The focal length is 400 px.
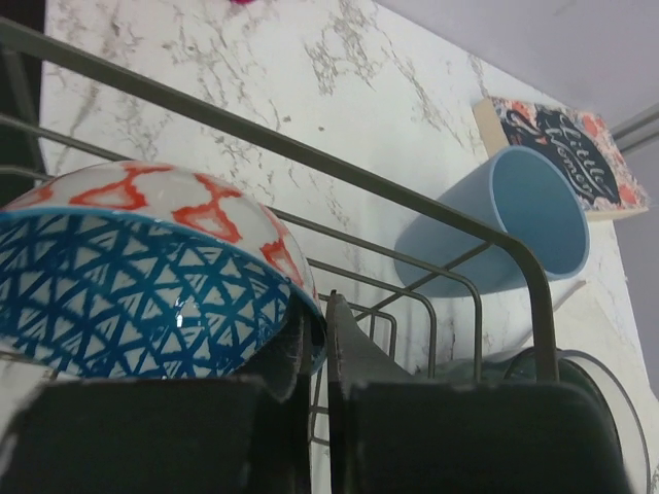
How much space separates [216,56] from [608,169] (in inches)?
16.22

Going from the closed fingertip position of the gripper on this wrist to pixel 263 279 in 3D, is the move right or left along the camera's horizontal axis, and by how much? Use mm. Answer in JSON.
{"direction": "left", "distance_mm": 26}

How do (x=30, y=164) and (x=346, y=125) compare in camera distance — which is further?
(x=346, y=125)

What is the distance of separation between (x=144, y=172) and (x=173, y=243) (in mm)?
67

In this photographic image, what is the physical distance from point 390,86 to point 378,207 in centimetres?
12.5

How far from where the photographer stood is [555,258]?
23.1cm

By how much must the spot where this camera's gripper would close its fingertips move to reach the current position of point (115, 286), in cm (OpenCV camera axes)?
(-8.3, -0.5, 1.2)

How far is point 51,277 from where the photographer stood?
145mm

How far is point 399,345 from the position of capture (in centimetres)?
27.2

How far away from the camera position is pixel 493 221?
19.9 cm

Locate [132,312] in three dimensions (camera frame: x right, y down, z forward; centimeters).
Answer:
(-8.0, 2.6, 16.5)

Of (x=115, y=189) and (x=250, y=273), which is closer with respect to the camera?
(x=115, y=189)

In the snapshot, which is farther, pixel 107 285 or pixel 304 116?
pixel 304 116

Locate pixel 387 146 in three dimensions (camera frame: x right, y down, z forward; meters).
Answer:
(0.049, -0.083, 0.328)

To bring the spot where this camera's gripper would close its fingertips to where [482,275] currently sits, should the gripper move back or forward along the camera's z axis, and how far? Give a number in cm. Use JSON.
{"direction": "forward", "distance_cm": 7.5}

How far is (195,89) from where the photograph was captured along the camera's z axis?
0.27 meters

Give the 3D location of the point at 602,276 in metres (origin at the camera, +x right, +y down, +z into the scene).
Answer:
(0.282, 0.029, 0.409)

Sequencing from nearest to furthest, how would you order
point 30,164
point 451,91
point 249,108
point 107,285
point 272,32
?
point 107,285 → point 30,164 → point 249,108 → point 272,32 → point 451,91

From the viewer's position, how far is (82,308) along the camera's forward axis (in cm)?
15.4

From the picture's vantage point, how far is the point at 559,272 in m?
0.21

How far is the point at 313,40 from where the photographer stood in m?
0.33

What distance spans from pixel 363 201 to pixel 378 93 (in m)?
0.11

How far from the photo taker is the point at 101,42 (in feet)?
0.81

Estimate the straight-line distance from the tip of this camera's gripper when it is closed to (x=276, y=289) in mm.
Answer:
32

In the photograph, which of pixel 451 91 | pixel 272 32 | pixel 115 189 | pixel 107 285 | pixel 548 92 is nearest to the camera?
pixel 115 189

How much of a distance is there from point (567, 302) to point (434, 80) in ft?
0.79

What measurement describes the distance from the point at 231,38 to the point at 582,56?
37.1 centimetres
